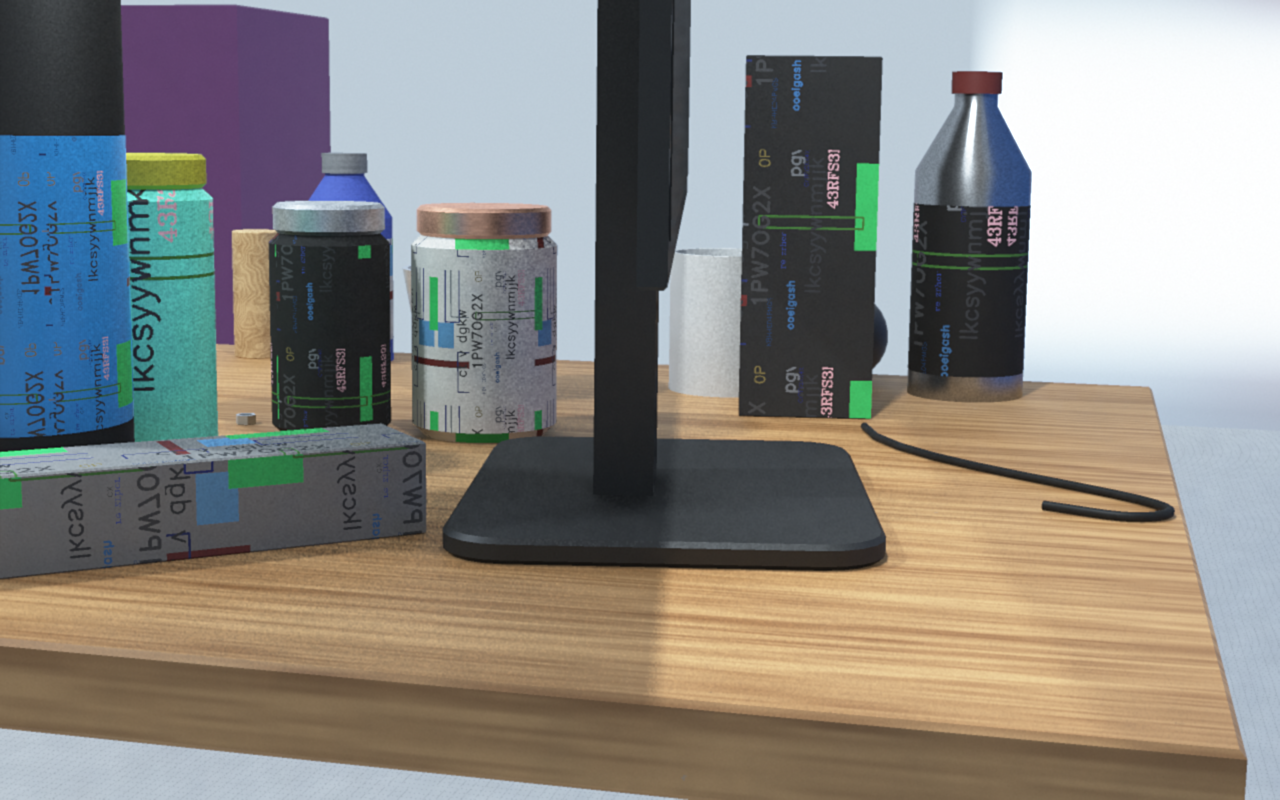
Depth of the cylinder at x=251, y=293 from the viewer? No need to be exact. 48 inches
What distance separates the bottle at x=970, y=253 from the camera? No need to be exact. 41 inches
please estimate depth for the box at x=809, y=235
No need to be exact. 39 inches
Which one is more distant from the lens: the surface at x=541, y=559 or the surface at x=536, y=334? the surface at x=536, y=334
Which would the camera see as farther away: the surface at x=880, y=378 or the jar at x=484, y=321? the surface at x=880, y=378
